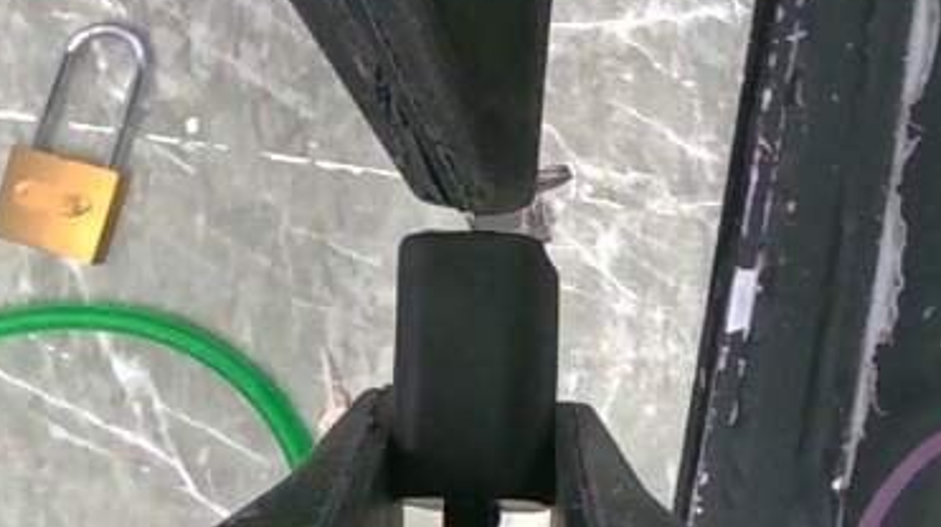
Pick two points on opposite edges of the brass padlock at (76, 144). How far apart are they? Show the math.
Physical size ≈ 11.7 cm
Opposite edges: (42, 248), (118, 22)
Size in the image = √((118 - 42)² + (248 - 22)²) = 238 px
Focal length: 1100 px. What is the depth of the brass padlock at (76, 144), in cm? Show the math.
Distance = focal length × physical size / size in the image = 1100 × 11.7 / 238 = 54.1 cm
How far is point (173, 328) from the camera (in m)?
0.510
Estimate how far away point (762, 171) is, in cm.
49.7
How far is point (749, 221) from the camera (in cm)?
49.5
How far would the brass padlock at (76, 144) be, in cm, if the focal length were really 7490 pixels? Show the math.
Distance = focal length × physical size / size in the image = 7490 × 11.7 / 238 = 368.2 cm
